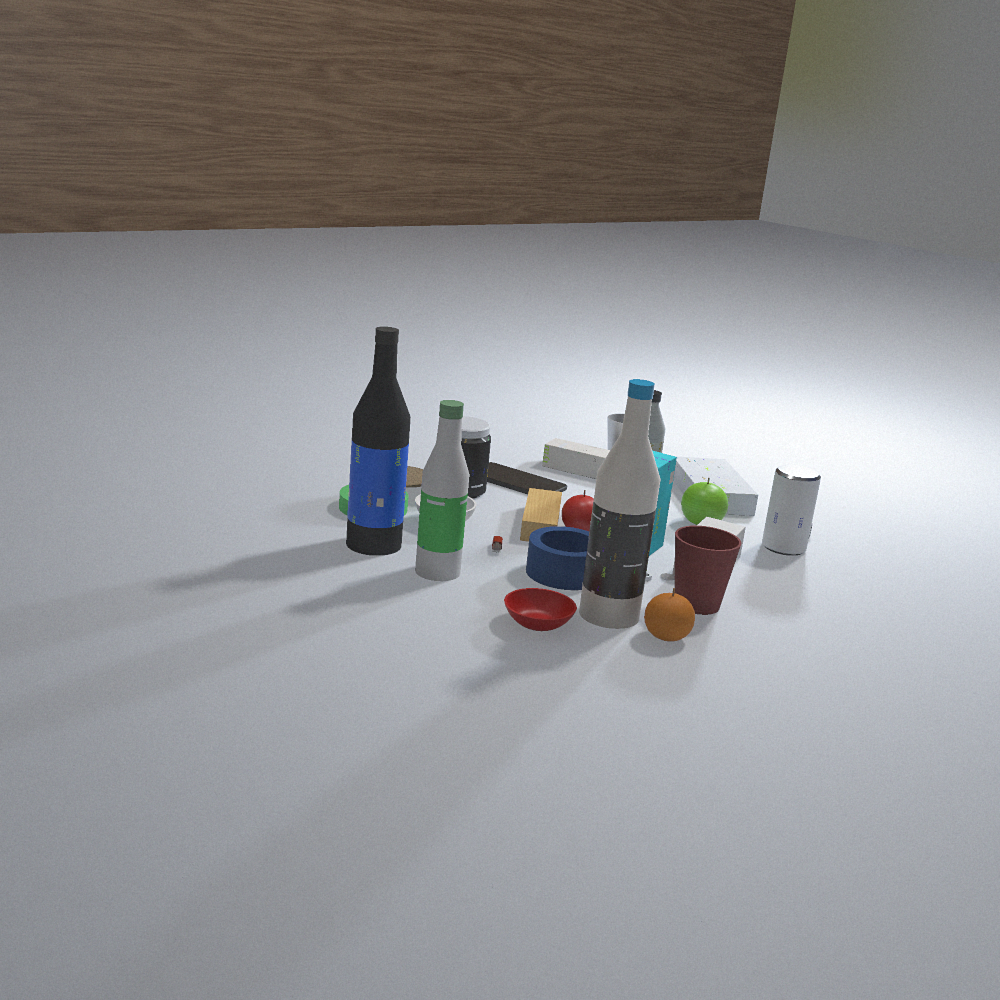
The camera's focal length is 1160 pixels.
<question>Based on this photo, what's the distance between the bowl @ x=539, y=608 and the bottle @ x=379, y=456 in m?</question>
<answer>0.29 metres</answer>
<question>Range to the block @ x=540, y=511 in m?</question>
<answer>1.69 metres</answer>
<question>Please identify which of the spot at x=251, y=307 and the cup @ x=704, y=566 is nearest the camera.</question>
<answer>The cup @ x=704, y=566</answer>
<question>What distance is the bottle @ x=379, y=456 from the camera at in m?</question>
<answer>1.51 metres</answer>
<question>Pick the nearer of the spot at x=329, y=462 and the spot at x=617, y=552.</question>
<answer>The spot at x=617, y=552</answer>
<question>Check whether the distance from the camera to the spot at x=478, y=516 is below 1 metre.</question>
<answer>No</answer>
